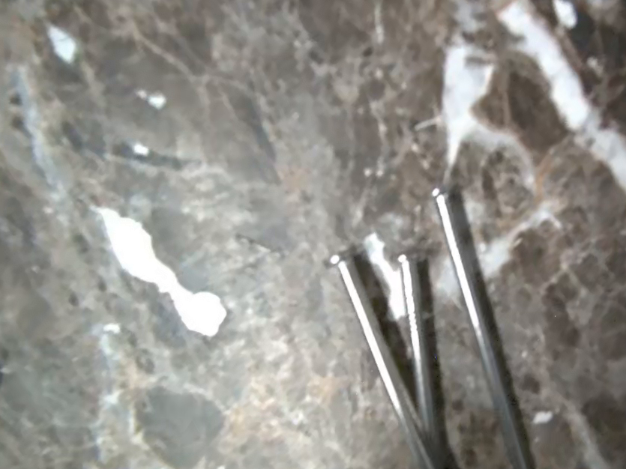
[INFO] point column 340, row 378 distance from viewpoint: 0.100 meters
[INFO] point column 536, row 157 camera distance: 0.087 meters
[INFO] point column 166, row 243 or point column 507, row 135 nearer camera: point column 507, row 135
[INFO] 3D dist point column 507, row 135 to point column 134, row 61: 0.070 meters
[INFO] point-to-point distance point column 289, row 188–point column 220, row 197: 0.013 meters
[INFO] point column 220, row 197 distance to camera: 0.106 meters
